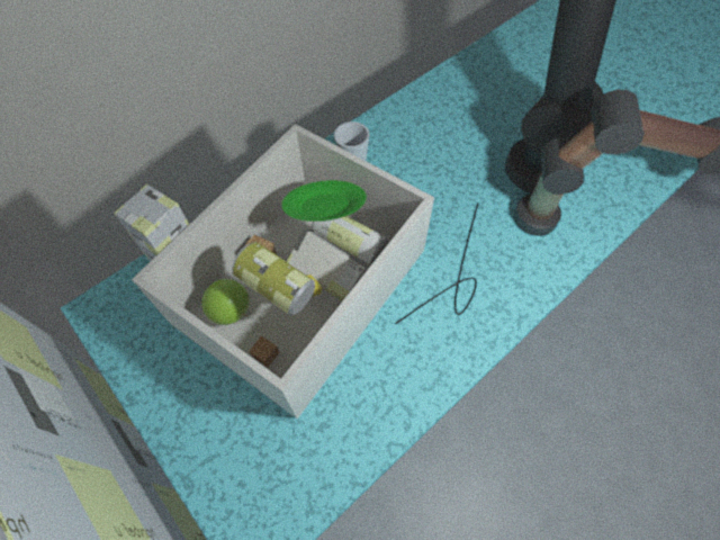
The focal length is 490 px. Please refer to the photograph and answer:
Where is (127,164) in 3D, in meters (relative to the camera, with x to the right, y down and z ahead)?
(-0.569, -0.257, 1.203)

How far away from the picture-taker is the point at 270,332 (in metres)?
0.891

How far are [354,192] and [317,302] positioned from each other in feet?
0.702

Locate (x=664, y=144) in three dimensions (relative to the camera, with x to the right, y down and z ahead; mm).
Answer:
(491, -202, 792)

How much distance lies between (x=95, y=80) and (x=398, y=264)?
2.422ft

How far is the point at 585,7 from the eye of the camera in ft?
2.407

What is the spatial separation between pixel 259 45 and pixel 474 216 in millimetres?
701

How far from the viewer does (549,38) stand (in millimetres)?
1290

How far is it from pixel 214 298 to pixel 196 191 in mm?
686

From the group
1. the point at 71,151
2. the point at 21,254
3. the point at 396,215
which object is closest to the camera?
the point at 396,215

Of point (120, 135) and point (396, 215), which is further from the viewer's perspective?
point (120, 135)

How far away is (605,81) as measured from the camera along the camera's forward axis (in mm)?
1207

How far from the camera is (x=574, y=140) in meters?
0.815

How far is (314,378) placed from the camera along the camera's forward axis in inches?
30.61

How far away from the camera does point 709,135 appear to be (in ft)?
2.663

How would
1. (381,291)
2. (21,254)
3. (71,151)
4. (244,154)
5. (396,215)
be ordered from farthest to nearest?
(21,254), (244,154), (71,151), (396,215), (381,291)

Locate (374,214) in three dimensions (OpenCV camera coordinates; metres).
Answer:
(0.028, -0.109, 0.964)

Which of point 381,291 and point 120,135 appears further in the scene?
point 120,135

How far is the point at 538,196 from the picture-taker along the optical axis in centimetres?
92.3

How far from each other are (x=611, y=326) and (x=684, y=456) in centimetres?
41.7

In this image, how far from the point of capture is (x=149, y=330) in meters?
0.899

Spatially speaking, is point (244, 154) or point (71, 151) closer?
point (71, 151)

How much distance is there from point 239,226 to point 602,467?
1224 mm
